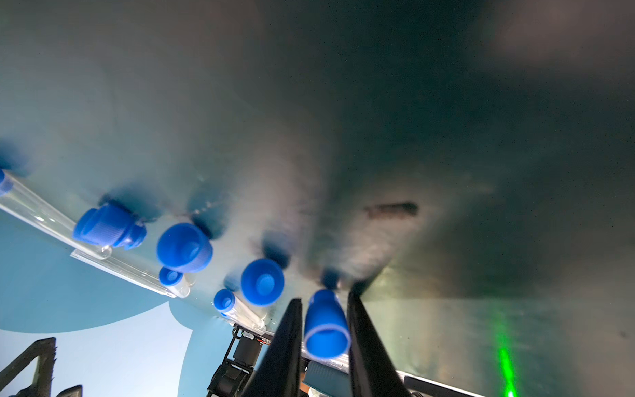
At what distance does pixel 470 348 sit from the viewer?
0.319ft

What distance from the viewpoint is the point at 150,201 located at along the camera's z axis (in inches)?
3.40

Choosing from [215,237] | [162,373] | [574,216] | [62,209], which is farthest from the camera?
[162,373]

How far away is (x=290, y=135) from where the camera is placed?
37 millimetres

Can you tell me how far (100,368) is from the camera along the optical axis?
688 millimetres

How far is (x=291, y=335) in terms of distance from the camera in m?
0.08

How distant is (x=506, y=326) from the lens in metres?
0.07

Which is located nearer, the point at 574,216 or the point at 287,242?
the point at 574,216

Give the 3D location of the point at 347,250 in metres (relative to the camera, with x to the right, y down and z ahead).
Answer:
(0.008, 0.013, 0.063)

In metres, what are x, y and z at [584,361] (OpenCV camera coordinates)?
(0.078, 0.045, 0.069)

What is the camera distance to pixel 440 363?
142mm

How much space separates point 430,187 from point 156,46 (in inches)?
1.76

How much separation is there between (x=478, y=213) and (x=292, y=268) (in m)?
0.07

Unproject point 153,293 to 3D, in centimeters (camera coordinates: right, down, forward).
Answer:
(-53.3, 28.5, 77.7)

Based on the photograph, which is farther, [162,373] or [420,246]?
[162,373]

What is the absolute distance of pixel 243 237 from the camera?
0.274 feet

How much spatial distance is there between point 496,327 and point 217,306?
0.19 metres

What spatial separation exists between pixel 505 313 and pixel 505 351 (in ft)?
0.12

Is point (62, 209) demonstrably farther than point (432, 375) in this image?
No

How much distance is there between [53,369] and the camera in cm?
63.9

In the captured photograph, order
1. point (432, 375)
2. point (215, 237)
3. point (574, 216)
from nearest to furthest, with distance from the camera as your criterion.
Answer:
point (574, 216)
point (215, 237)
point (432, 375)

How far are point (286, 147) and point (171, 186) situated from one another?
49 mm

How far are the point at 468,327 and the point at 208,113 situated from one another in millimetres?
96
